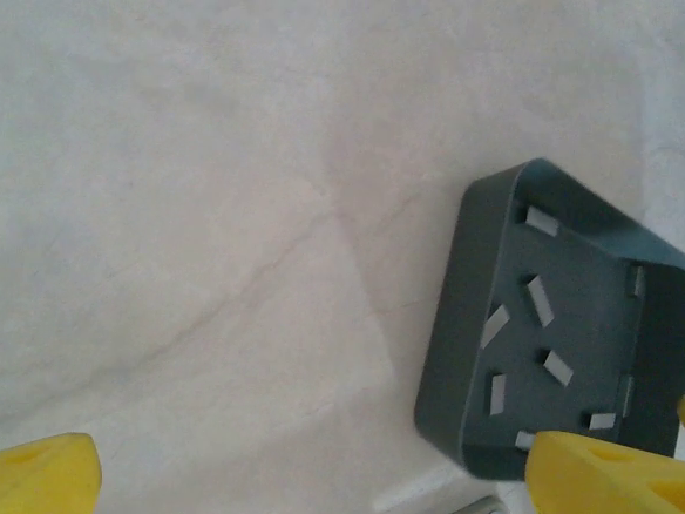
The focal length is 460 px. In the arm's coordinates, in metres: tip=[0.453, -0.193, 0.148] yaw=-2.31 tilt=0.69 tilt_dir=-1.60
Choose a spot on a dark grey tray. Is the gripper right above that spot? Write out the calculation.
Dark grey tray: at (616, 284)
Going straight down, the gripper lands at: (156, 360)
Offset right in the picture ≈ 0.376 m
Offset up in the picture ≈ 0.024 m
Picture right, in the arm's axes = (cos(yaw), sin(yaw)) = (cos(-2.31), sin(-2.31)) = (-0.674, -0.739)
Picture up, in the arm's axes = (-sin(yaw), cos(yaw)) = (0.739, -0.674)
Move = offset right · picture right + offset up · picture up = 0.376 · (-0.674, -0.739) + 0.024 · (0.739, -0.674) = (-0.236, -0.294) m
Goal = tip + move = (0.453, -0.193) + (-0.236, -0.294) = (0.217, -0.487) m
Distance to move = √((-0.236)² + (-0.294)²) = 0.377 m
Lined up (within 0.02 m)? 0.377 ≥ 0.02, so no
